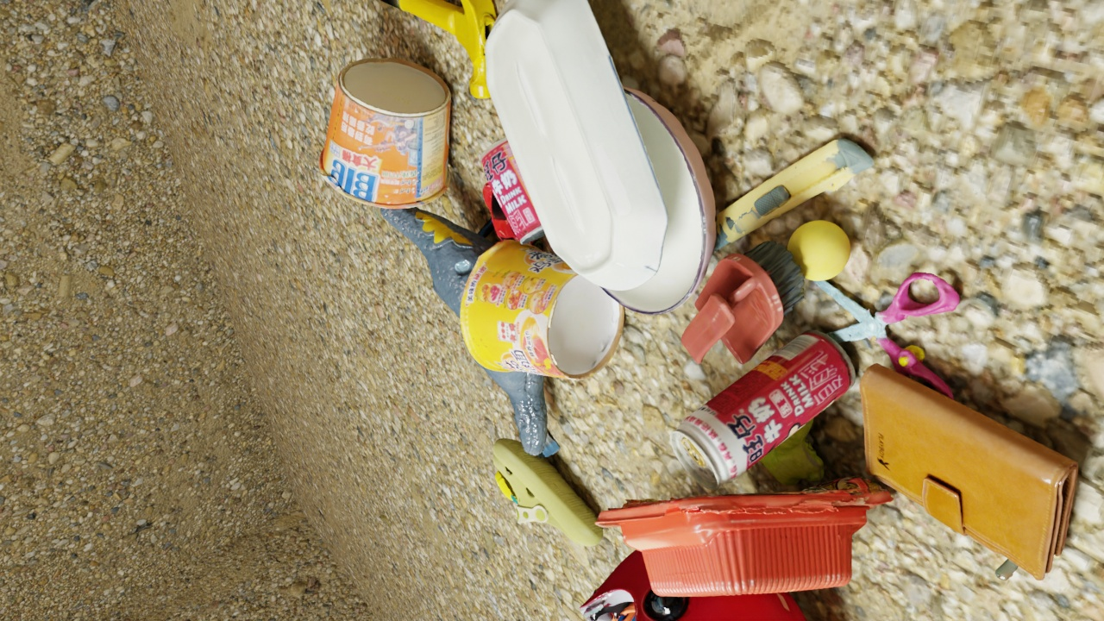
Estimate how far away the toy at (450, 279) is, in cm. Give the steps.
Edges: (402, 209), (553, 454)
Physical size across the line of sight ≈ 33.2 cm
Size in pixels = √((553 - 402)² + (454 - 209)²) = 288 px
Focal length ≈ 790 px
Depth = focal length × physical size / size in pixels = 790 × 33.2 / 288 = 91.1 cm
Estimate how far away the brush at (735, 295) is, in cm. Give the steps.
Edges: (785, 248), (695, 361)
Physical size across the line of sight ≈ 10.4 cm
Size in pixels = √((785 - 695)² + (361 - 248)²) = 144 px
Depth = focal length × physical size / size in pixels = 790 × 10.4 / 144 = 57.1 cm
